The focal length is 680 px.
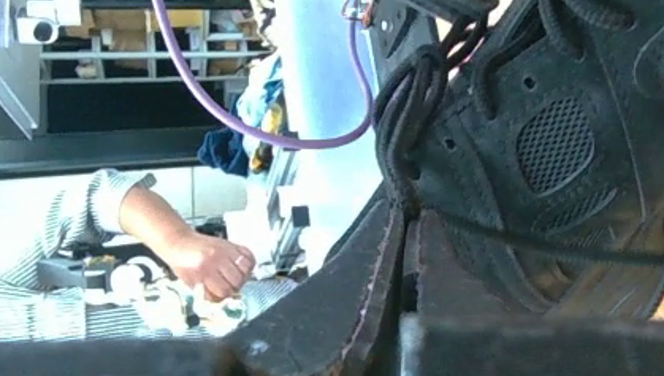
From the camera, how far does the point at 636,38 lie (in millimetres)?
142

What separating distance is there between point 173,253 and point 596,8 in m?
0.952

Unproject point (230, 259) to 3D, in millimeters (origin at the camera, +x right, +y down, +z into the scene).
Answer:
(-139, 100, 1015)

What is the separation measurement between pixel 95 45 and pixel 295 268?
4638 millimetres

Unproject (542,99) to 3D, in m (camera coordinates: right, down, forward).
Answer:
(0.054, -0.022, 0.166)

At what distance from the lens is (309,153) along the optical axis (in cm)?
92.7

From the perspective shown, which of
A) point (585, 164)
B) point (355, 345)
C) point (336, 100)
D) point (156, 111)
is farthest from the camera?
point (156, 111)

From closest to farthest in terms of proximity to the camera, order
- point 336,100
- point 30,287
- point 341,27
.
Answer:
point 341,27 → point 336,100 → point 30,287

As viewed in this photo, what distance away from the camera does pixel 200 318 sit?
108.3 cm

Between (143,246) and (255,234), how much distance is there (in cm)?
19.3

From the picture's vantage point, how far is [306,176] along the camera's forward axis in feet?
3.142

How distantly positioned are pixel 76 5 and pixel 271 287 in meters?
0.513

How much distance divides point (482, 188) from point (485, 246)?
22mm

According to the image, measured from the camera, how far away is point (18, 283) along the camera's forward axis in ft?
3.769

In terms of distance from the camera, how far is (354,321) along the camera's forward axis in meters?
0.086

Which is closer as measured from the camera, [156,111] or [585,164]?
[585,164]

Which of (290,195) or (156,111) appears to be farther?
(156,111)

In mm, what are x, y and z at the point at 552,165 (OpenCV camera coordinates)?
(58, -6, 173)

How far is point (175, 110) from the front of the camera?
5165 millimetres

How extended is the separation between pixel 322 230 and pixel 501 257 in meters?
0.688

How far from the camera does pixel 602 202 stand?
176 mm

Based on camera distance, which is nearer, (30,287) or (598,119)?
(598,119)

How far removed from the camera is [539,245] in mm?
190
